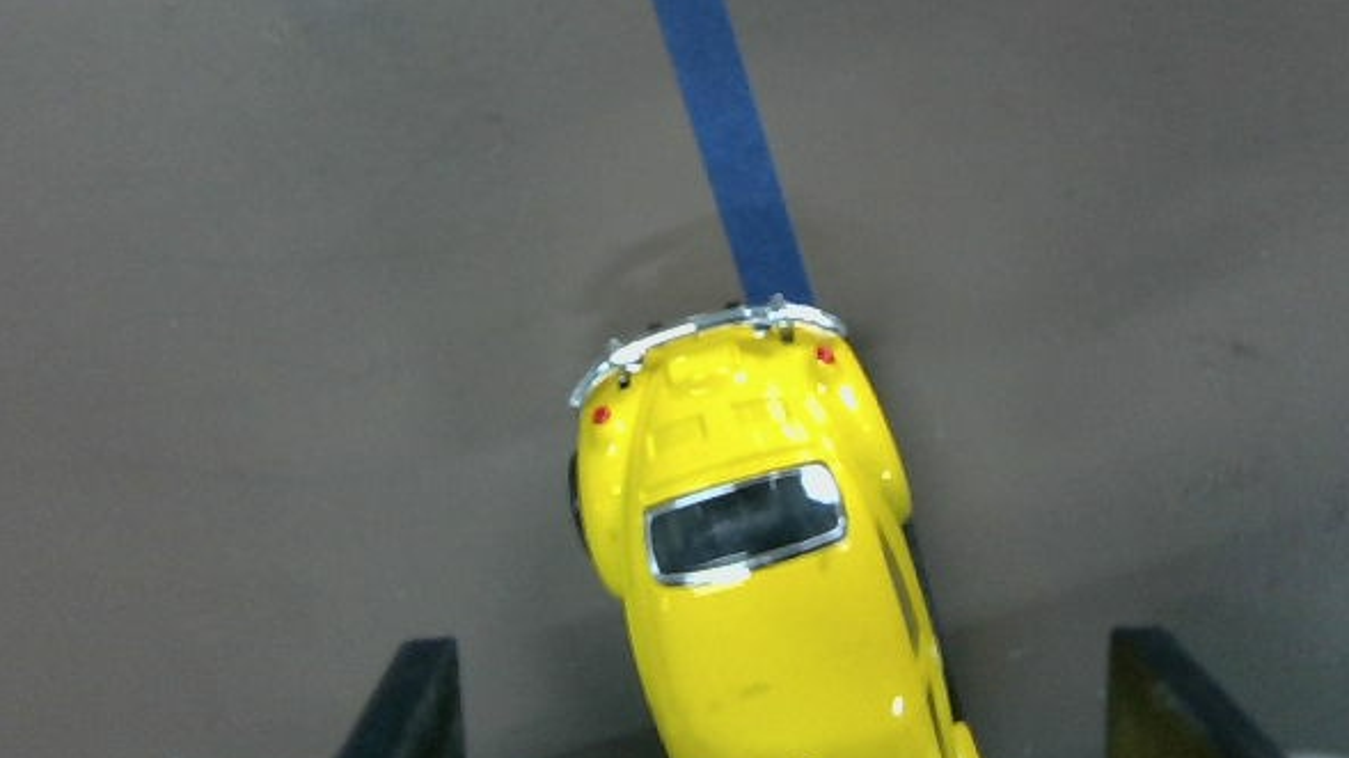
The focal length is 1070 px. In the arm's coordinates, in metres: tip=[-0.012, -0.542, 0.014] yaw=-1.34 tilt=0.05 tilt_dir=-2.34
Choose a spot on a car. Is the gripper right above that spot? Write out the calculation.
Car: at (761, 617)
Where the gripper would land: (776, 656)
Error right in the picture ≈ -0.004 m
Error up in the picture ≈ 0.017 m
Picture right, in the arm's axes = (cos(yaw), sin(yaw)) = (cos(-1.34), sin(-1.34)) = (0.229, -0.973)
Picture up, in the arm's axes = (-sin(yaw), cos(yaw)) = (0.973, 0.229)
Move = error right * picture right + error up * picture up = -0.004 * (0.229, -0.973) + 0.017 * (0.973, 0.229) = (0.016, 0.008) m
New position = tip + move = (-0.012, -0.542) + (0.016, 0.008) = (0.004, -0.534) m
Length of the move = sqrt(0.016^2 + 0.008^2) = 0.018 m
Lined up (within 0.02 m)? 0.018 < 0.02, so yes
